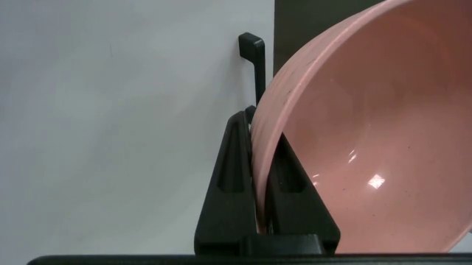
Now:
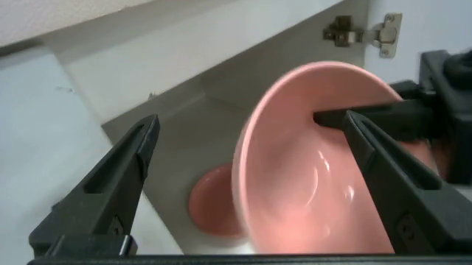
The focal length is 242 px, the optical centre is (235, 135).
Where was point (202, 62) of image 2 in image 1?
out of view
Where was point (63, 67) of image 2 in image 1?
out of view
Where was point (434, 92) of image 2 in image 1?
out of view
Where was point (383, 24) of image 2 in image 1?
out of view
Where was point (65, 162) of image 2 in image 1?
[250, 10]
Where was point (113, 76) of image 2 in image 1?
out of view
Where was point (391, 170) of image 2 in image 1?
on the gripper
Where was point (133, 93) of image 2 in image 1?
out of view
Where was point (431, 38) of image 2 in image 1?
out of view
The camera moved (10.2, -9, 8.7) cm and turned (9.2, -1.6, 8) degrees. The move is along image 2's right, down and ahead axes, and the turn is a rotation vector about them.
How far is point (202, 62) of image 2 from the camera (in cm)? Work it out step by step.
Match in image 1: out of view, so can't triangulate
Depth: about 18.3 cm
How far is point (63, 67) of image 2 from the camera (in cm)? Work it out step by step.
Match in image 1: out of view, so can't triangulate
Depth: about 12.2 cm
